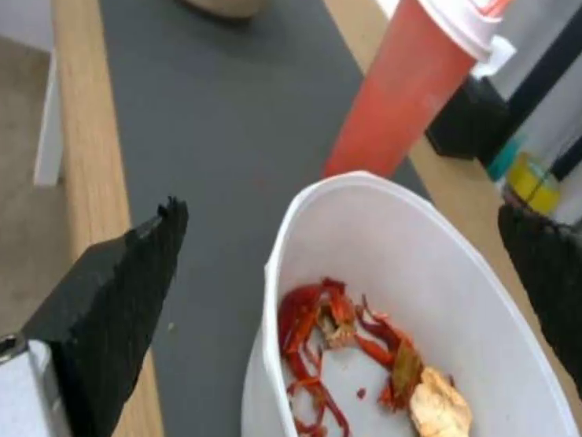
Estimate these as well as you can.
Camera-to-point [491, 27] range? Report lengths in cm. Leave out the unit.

30.0

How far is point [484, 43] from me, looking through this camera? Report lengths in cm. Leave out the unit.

30.3

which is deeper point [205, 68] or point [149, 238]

point [205, 68]

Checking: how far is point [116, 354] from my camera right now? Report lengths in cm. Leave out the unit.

9.2

